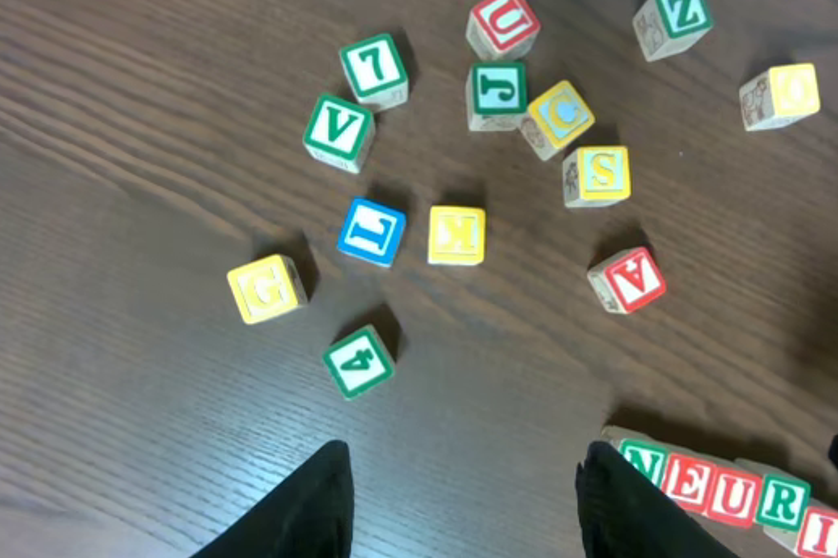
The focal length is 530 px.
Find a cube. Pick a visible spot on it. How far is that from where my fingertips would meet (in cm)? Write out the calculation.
Where the fingertips would meet: pixel (456, 472), depth ≈ 9.5 cm
Cube: pixel (630, 279), depth ≈ 29.9 cm
Ahead = object depth - fingertip depth = 29.9 - 9.5 = 20.4 cm
Right of the fingertips ≈ 9.7 cm
Down from the fingertips ≈ -3.8 cm
Distance = sqrt(ahead^2 + right^2 + down^2) = sqrt(20.4^2 + 9.7^2 + (-3.8)^2) = 22.9 cm
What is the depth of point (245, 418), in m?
0.307
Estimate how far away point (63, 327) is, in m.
0.297
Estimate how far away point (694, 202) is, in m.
0.336
